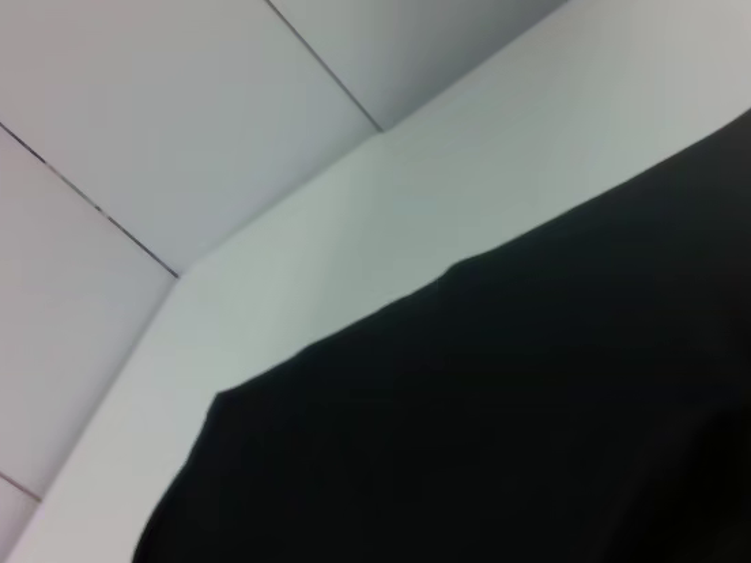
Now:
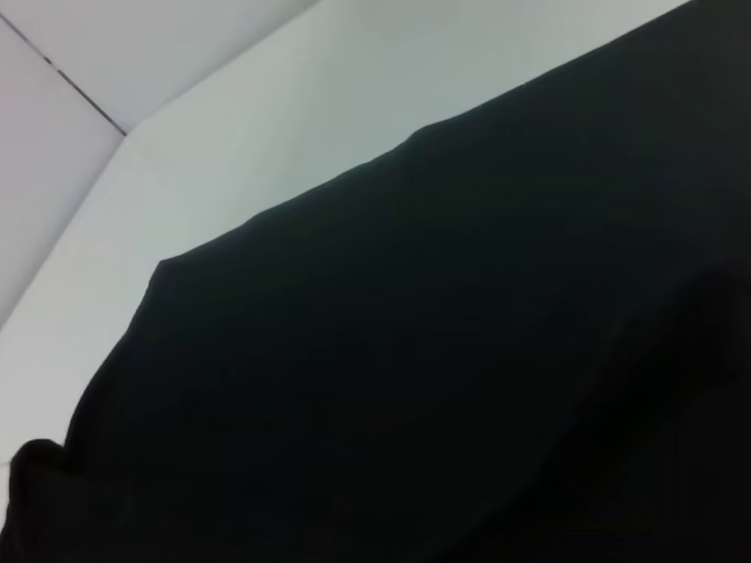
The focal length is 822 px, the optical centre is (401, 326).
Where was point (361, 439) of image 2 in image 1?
out of view
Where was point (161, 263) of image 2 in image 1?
[218, 395]
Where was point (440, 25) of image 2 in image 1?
[466, 167]
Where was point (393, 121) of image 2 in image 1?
[427, 258]
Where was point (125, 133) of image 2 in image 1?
[178, 276]
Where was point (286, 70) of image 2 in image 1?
[326, 211]
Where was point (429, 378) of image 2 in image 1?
[473, 511]
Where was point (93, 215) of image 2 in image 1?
[148, 354]
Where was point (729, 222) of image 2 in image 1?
[748, 353]
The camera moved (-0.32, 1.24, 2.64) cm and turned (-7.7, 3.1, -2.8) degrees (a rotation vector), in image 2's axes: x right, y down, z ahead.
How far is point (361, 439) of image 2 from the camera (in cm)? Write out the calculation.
Match in image 1: out of view, so can't triangulate
Estimated depth: about 40.5 cm
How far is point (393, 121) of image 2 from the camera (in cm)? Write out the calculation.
Match in image 1: (427, 258)
Lens distortion: small
With the camera's turn undone = (427, 258) rotated by (7.7, -3.1, 2.8) degrees = (389, 145)
Shift in y = 145 - 121 = 24 px
Pixels from centre = 145 - 326 = -181 px
Depth = (focal length * move down - pixels from centre * move ahead) / shift = (822 * 1.24 - (-181) * 2.64) / 24 = (1019.28 - (-477.84)) / 24 = 1497.12 / 24 = 62.4 cm
